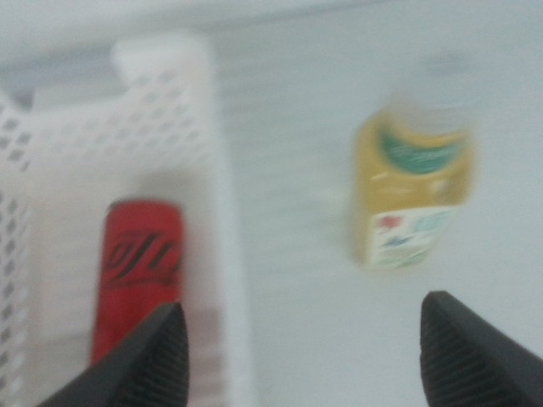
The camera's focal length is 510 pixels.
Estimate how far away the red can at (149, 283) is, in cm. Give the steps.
Physical size: about 5.0 cm
Endpoints: (100, 278), (180, 287)
Size in the image = sqrt((180 - 100)^2 + (287 - 278)^2) = 81 px
Depth = focal length * physical size / size in the image = 510 * 5.0 / 81 = 31.5 cm
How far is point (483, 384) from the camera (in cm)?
8.7
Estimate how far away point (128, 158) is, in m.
0.386
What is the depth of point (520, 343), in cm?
35.2
